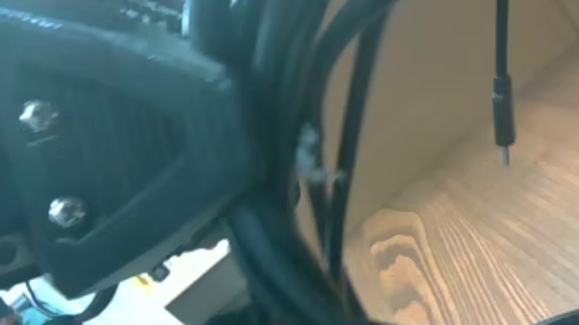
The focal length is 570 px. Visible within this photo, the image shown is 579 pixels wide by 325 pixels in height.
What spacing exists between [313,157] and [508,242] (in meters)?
0.631

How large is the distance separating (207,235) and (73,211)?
0.036 m

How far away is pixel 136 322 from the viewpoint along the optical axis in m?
0.487

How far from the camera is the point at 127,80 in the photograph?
9.7cm

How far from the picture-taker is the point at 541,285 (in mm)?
551

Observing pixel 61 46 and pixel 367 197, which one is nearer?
pixel 61 46

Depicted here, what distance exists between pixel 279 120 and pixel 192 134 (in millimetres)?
15

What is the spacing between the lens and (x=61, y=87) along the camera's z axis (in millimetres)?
115

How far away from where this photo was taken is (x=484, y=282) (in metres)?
0.628

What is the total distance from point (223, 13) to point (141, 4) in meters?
0.043

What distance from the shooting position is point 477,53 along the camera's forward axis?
3.146 feet

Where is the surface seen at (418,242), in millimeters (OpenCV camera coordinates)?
(192, 118, 823)

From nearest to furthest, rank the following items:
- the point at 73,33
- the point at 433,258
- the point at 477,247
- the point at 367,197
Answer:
the point at 73,33
the point at 477,247
the point at 433,258
the point at 367,197

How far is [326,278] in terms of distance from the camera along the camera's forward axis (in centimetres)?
9.5

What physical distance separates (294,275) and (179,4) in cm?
6.2

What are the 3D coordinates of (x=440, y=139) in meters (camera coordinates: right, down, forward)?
(0.275, -0.041, 0.995)

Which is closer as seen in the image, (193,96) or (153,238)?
(193,96)

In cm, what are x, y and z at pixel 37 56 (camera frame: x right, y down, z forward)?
(-4.8, -2.1, 11.5)

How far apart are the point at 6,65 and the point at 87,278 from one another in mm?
47

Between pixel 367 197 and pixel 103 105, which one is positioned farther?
pixel 367 197

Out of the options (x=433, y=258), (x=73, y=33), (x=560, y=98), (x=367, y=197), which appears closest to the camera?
(x=73, y=33)

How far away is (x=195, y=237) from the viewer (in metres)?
0.105

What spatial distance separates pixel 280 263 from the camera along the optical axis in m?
0.093
